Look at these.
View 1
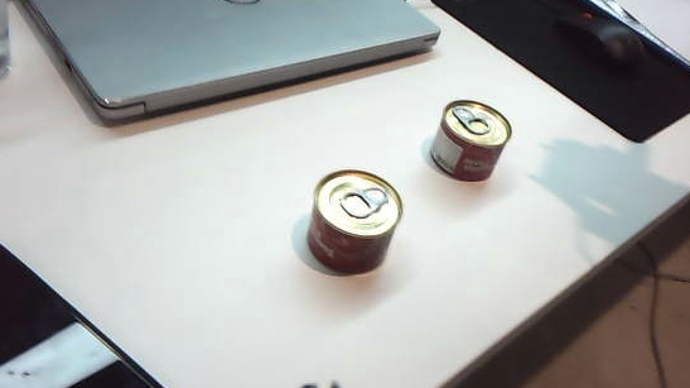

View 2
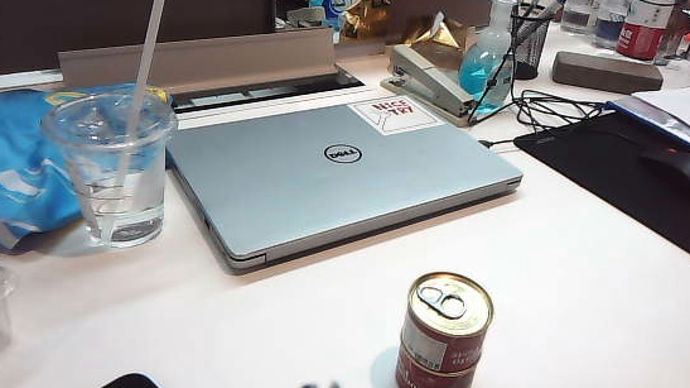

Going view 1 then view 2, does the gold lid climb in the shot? No.
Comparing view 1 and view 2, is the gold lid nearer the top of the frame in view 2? No.
